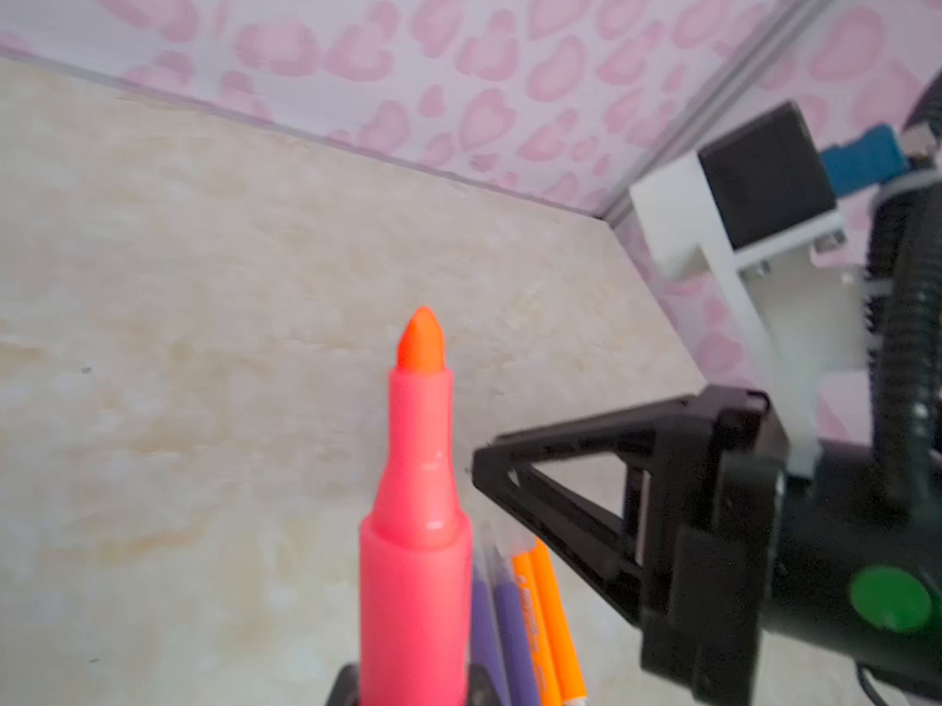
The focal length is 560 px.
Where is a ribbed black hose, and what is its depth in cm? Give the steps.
Pixel: (906, 378)
Endpoints: (889, 503), (936, 182)
Span in pixels = sqrt((936 - 889)^2 + (503 - 182)^2) = 324 px
Real span ≈ 7.4 cm
Distance from the camera = focal length * real span / span in pixels = 560 * 7.4 / 324 = 12.8 cm
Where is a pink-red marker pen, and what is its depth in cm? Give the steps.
Pixel: (416, 543)
Endpoints: (360, 592), (469, 592)
Span in pixels = 469 - 360 = 109 px
Real span ≈ 1.5 cm
Distance from the camera = focal length * real span / span in pixels = 560 * 1.5 / 109 = 7.7 cm
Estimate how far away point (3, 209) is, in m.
0.333
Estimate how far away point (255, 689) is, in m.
0.265
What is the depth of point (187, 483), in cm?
30.1
